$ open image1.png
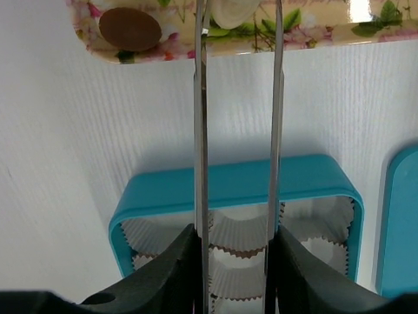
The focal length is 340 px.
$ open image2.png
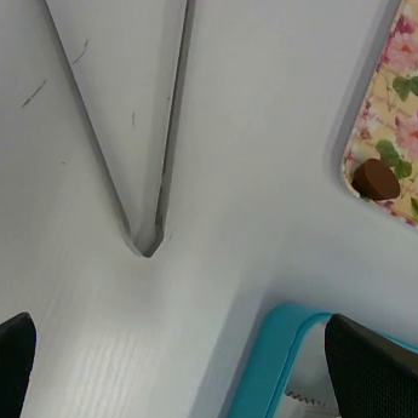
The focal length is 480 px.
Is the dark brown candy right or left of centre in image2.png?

right

